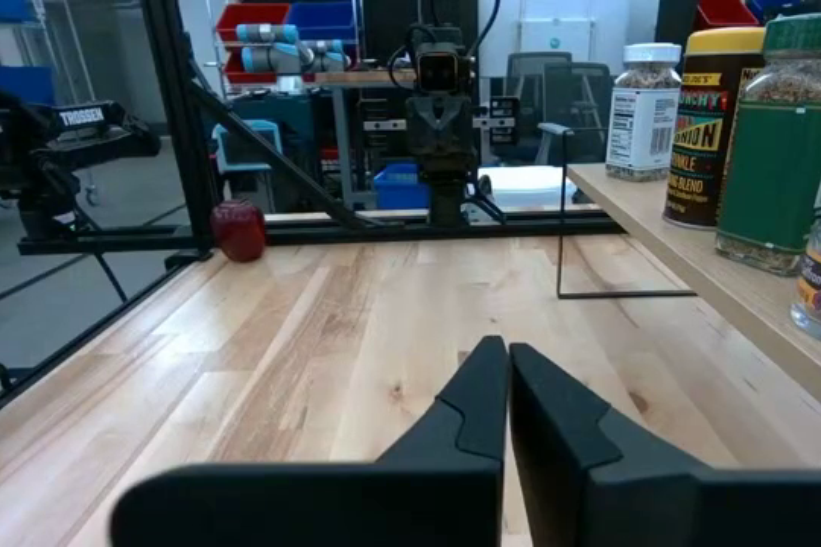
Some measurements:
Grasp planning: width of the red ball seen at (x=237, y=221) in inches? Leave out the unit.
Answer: 2.6
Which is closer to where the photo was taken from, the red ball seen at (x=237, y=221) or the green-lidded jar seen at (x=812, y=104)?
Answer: green-lidded jar
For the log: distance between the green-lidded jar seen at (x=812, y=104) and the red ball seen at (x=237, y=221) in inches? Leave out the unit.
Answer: 25.3
